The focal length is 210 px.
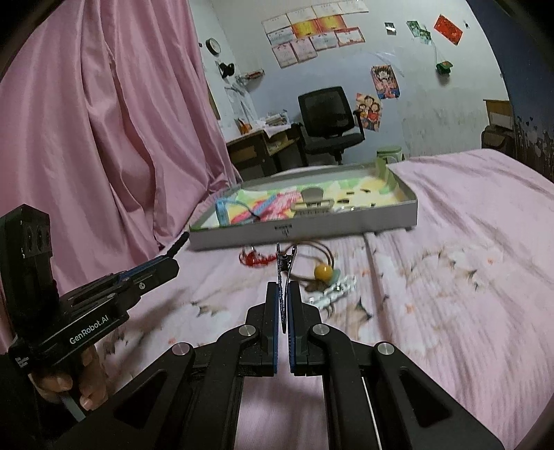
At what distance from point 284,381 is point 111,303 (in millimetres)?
114

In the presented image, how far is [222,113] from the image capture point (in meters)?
1.387

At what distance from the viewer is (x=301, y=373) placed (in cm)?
6.2

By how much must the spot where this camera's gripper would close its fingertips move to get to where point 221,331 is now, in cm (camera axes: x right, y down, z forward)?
(-4.7, 4.1, 2.4)

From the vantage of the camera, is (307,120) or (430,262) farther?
(307,120)

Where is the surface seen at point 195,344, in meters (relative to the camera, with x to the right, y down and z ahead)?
(-0.065, 0.087, 0.142)

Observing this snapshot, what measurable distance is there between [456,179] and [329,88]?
174.7 cm

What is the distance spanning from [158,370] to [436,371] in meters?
0.139

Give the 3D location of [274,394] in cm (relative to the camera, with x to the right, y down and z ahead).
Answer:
(-0.2, 9.9, 10.3)

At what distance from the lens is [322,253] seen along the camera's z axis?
0.239 metres

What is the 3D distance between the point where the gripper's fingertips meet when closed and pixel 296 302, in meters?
0.039

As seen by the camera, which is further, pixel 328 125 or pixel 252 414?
pixel 328 125

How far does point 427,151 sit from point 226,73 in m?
2.056

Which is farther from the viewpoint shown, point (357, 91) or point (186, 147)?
point (357, 91)

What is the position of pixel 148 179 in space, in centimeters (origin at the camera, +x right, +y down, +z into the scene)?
(-41.5, -17.4, 57.4)

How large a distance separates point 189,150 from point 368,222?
0.887 m

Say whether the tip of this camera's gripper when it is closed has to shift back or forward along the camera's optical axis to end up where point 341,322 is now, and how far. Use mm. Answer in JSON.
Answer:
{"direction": "forward", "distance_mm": 21}

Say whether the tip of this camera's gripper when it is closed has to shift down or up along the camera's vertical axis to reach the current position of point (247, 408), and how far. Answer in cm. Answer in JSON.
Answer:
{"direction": "down", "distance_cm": 7.0}

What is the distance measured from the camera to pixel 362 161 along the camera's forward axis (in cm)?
194.5

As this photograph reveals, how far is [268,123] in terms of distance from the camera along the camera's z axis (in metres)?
1.611

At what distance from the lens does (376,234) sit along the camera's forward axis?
0.240 m

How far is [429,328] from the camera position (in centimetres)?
10.9

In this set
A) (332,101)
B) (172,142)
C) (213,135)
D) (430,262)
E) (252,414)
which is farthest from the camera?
(332,101)

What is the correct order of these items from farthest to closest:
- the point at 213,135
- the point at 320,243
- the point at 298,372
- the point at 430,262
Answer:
the point at 213,135 > the point at 320,243 > the point at 430,262 > the point at 298,372

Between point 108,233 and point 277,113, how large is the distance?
6.443 ft

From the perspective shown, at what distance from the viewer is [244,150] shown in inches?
42.11

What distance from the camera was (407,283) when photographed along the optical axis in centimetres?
15.7
